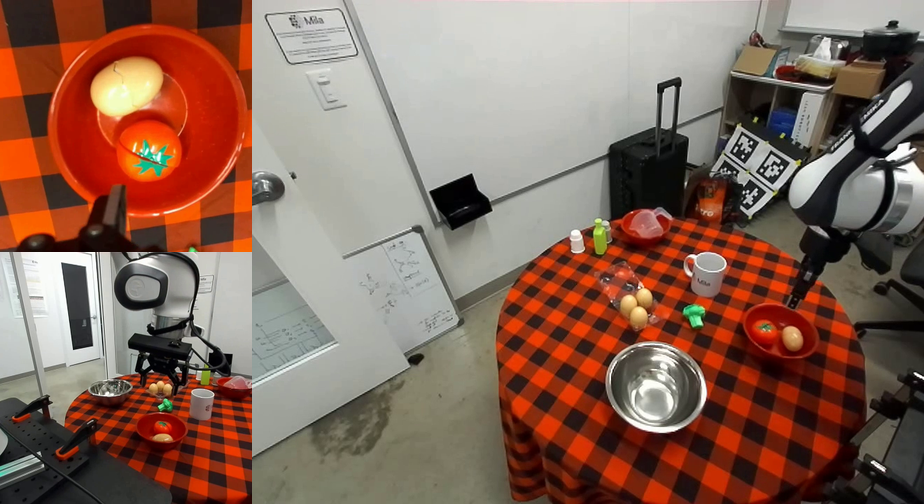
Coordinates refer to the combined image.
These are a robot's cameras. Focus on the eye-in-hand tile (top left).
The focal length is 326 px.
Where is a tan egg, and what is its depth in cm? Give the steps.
Position in the image: (127, 86)
Edge pixels: (92, 102), (161, 68)
Apparent size = √((161 - 92)² + (102 - 68)²) = 77 px
Actual size ≈ 6.4 cm
Depth = focal length · actual size / apparent size = 326 · 6.4 / 77 = 27.1 cm
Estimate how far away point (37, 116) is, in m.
0.310
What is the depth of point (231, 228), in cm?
39.1
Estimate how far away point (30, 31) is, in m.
0.282
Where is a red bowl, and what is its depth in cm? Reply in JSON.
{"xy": [210, 102], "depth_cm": 29.5}
